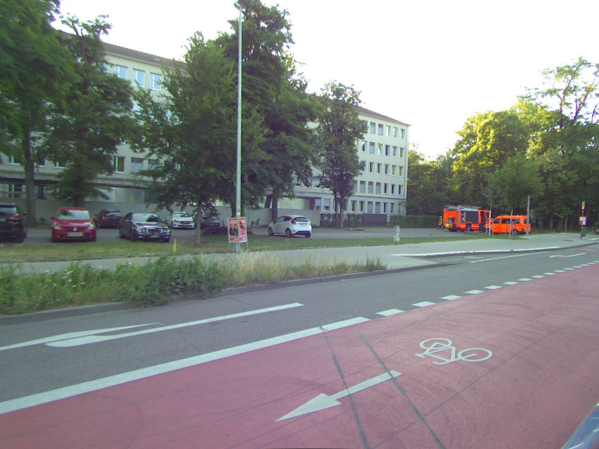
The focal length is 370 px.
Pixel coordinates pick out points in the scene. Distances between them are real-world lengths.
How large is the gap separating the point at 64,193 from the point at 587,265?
32486 mm

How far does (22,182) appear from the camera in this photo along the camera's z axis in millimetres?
30171

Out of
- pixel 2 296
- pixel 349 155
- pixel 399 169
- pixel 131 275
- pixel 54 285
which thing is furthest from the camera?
pixel 399 169

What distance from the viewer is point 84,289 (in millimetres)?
6627

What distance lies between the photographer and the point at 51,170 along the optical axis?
1517 inches

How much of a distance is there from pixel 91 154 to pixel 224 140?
19581 mm

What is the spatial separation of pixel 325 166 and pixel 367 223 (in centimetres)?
1145

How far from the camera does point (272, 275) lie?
8732 mm

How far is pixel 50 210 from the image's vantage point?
30690 mm

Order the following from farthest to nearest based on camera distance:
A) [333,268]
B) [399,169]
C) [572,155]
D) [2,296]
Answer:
[399,169], [572,155], [333,268], [2,296]

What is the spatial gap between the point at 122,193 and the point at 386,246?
25.9 m

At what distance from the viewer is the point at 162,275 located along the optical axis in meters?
7.12

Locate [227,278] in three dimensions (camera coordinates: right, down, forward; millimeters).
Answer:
(-1523, 1098, 7987)

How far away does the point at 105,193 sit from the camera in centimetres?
3291

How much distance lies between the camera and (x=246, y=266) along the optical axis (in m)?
8.12

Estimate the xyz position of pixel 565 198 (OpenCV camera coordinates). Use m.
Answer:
(32.79, -3.05, 44.80)

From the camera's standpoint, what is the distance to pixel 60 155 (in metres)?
26.0

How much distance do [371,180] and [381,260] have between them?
51026 mm

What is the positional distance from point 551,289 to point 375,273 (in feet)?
14.0

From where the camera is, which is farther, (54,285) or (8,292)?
(54,285)

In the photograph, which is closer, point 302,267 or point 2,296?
point 2,296

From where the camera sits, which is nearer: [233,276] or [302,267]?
[233,276]

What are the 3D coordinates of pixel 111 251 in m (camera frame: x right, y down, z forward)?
(-5.96, 0.81, 11.96)
